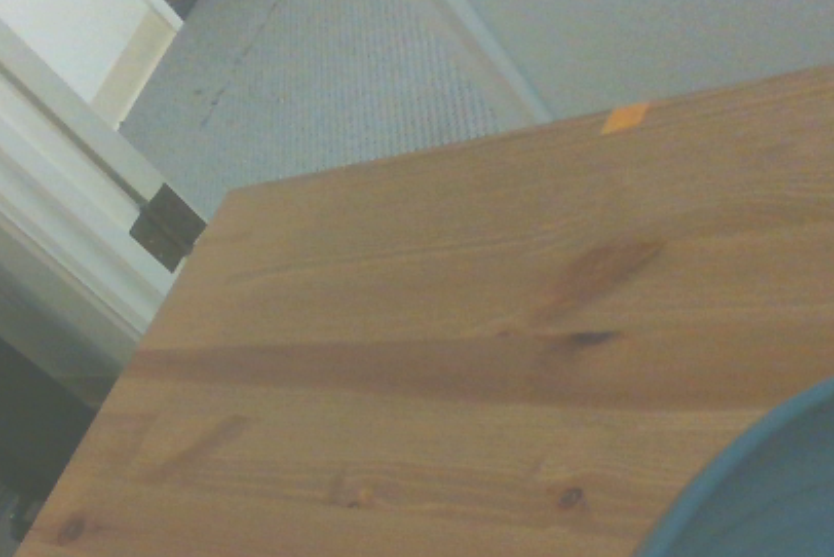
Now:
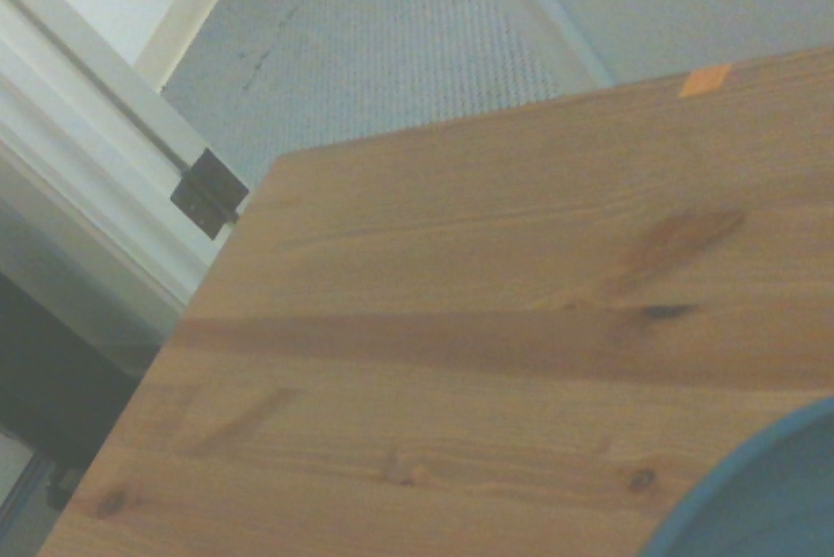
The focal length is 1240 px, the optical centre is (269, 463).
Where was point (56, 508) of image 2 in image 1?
[18, 539]
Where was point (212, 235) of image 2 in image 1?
[171, 267]
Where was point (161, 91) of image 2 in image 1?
[119, 127]
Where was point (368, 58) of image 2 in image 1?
[323, 93]
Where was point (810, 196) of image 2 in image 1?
[722, 228]
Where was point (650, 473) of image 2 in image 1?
[578, 491]
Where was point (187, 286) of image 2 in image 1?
[145, 317]
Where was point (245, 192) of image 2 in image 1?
[203, 225]
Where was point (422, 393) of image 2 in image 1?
[366, 418]
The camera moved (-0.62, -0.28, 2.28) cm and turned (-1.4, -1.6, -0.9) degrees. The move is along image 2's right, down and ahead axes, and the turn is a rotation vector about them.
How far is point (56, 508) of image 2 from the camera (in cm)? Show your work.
Same point in image 1: (18, 539)
Lens distortion: small
Corrected for the turn = (18, 539) rotated by (1.4, 1.6, 0.9) degrees = (53, 505)
Shift in x = 53 - 56 = -3 px, too small to triangulate
Depth by eye: about 262.0 cm
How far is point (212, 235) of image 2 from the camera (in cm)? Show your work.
Same point in image 1: (171, 267)
Lens distortion: small
Corrected for the turn = (171, 267) rotated by (1.4, 1.6, 0.9) degrees = (209, 235)
Shift in x = 209 - 212 = -3 px, too small to triangulate
Depth by eye: about 213.4 cm
